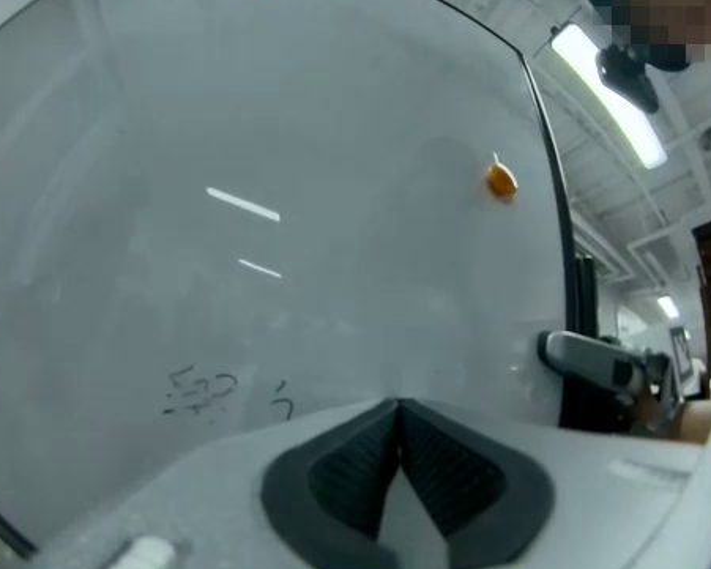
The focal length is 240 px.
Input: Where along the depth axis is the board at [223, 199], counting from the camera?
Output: 11.5 cm
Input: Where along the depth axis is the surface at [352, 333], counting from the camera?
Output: 10.9 cm
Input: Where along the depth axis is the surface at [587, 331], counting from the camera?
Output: 14.2 cm
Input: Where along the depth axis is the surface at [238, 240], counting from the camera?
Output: 11.4 cm
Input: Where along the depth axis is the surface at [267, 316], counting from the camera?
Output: 10.9 cm
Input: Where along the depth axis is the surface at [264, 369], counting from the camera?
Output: 10.5 cm
